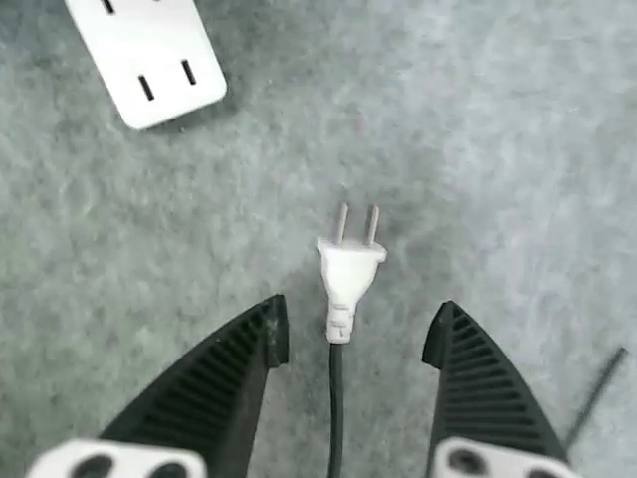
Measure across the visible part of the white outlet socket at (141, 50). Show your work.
Actual span ≈ 2.9 cm
Edges: (98, 68), (203, 25)
Span in the image = √((203 − 98)² + (68 − 25)²) = 113 px
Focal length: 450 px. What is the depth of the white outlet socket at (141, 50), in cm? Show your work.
Distance from the camera = focal length × actual span ÷ span in the image = 450 × 2.9 ÷ 113 = 11.5 cm
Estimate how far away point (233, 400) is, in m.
0.09
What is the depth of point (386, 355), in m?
0.19
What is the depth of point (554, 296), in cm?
21.8
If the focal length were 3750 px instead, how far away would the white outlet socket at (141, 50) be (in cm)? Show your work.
Distance from the camera = focal length × actual span ÷ span in the image = 3750 × 2.9 ÷ 113 = 96.2 cm
